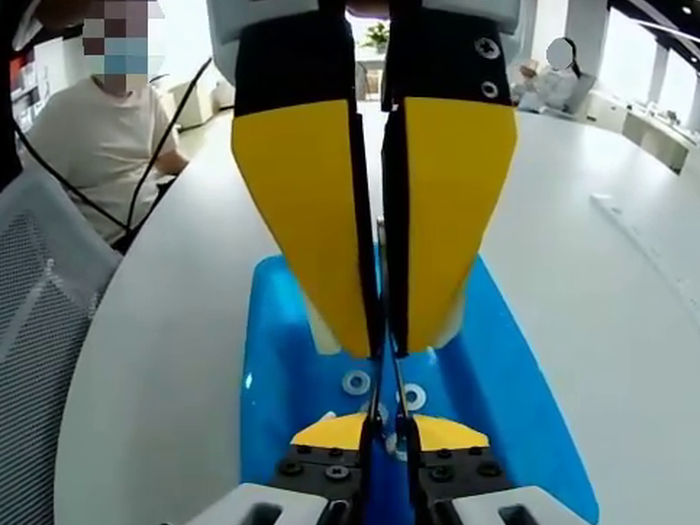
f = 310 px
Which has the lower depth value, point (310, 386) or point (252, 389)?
Comparing point (310, 386) with point (252, 389), the nearer to the camera is point (252, 389).

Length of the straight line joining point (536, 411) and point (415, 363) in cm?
Between point (536, 411) and point (415, 363), the distance is 7.9 centimetres.

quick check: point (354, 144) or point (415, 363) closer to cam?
Measured from the camera, the closer of point (354, 144) and point (415, 363) is point (354, 144).

